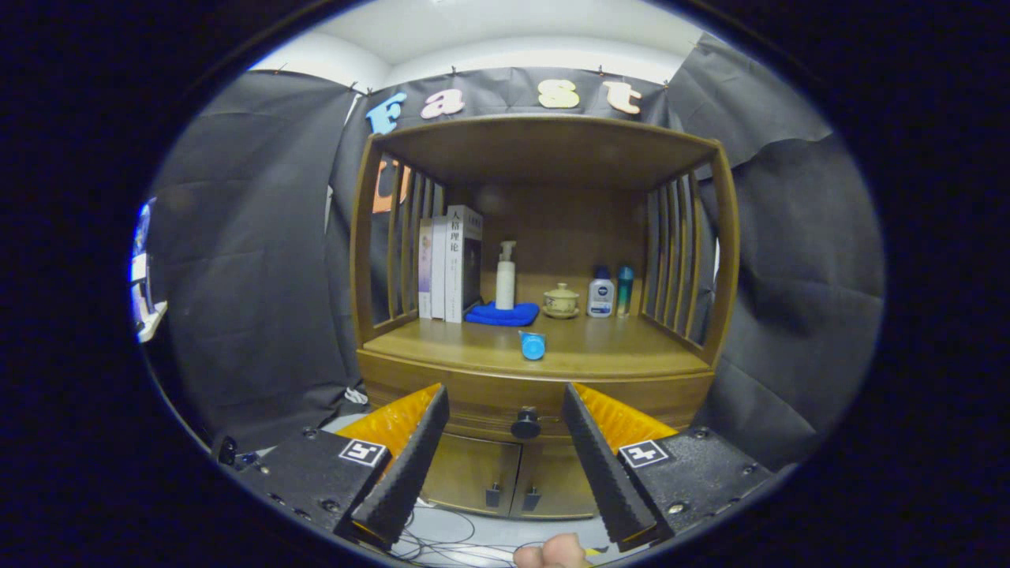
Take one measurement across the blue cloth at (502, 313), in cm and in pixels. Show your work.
Real size ≈ 14.1 cm
Opposite edges: (468, 312), (537, 315)
Apparent size = √((537 - 468)² + (315 - 312)²) = 69 px
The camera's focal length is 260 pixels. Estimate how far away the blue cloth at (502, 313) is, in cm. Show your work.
Depth = focal length × real size / apparent size = 260 × 14.1 / 69 = 53.1 cm
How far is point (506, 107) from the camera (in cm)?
91.0
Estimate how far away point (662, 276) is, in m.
0.476
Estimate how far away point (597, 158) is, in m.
0.389
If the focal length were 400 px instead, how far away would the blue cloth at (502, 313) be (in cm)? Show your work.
Depth = focal length × real size / apparent size = 400 × 14.1 / 69 = 81.7 cm
